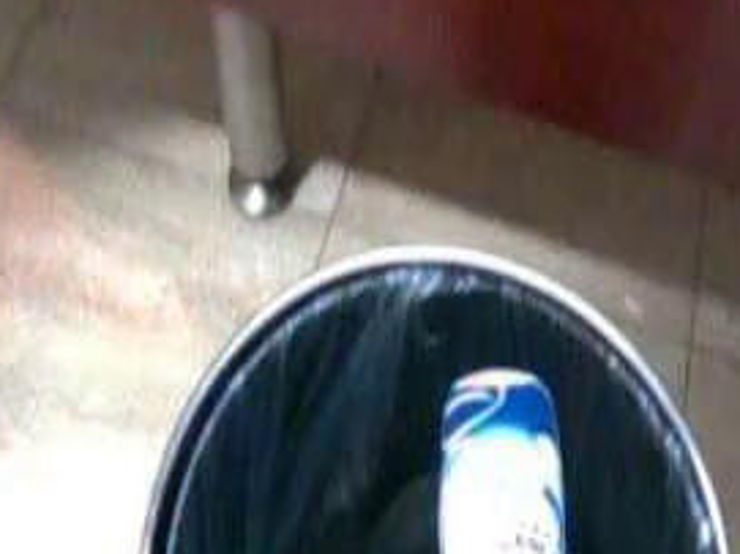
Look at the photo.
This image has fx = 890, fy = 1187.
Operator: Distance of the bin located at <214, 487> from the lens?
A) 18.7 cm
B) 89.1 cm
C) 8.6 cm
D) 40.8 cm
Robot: D)
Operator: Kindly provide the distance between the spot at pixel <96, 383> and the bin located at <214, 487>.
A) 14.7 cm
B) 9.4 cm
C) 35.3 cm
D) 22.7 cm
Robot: C)
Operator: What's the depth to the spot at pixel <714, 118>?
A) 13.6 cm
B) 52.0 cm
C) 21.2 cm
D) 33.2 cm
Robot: B)
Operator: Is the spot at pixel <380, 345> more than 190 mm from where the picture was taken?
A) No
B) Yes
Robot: B)
